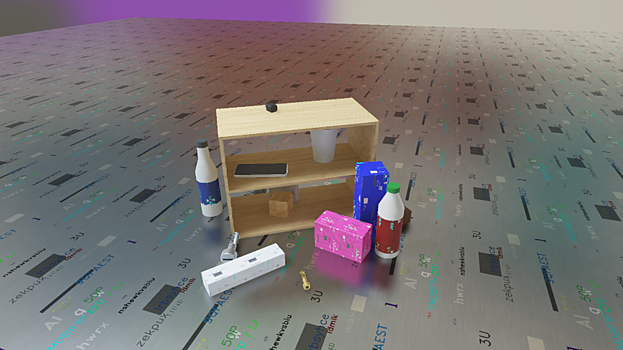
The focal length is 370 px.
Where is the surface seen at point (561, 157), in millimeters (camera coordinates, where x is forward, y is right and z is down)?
(1425, 951, -65)

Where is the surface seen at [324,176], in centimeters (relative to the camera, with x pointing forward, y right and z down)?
(99.5, 3.4, 0.5)

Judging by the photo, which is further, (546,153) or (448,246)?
(546,153)

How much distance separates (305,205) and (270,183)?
0.20 m

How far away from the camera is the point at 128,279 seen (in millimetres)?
879

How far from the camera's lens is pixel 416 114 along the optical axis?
186.3cm

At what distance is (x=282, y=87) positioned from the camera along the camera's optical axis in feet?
7.64

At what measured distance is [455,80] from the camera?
244.2 cm

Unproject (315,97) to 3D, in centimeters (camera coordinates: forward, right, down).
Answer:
(213.3, 2.2, -44.1)

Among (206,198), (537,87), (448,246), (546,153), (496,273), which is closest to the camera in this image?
(496,273)

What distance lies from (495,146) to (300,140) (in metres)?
0.80

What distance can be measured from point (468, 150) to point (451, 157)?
109 mm

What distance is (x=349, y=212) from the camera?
1.10 meters

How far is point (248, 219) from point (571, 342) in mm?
793

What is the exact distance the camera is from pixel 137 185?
49.85 inches

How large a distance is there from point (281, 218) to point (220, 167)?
0.42 metres

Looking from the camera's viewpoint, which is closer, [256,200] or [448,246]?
[448,246]

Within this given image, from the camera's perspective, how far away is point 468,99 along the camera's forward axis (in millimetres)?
2075

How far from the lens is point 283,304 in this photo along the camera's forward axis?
2.656 ft

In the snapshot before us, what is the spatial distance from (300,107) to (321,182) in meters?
0.32

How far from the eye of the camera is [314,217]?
3.545ft

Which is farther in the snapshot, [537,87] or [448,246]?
[537,87]

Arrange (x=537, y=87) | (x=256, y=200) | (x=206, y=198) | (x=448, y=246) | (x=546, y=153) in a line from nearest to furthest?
1. (x=448, y=246)
2. (x=206, y=198)
3. (x=256, y=200)
4. (x=546, y=153)
5. (x=537, y=87)
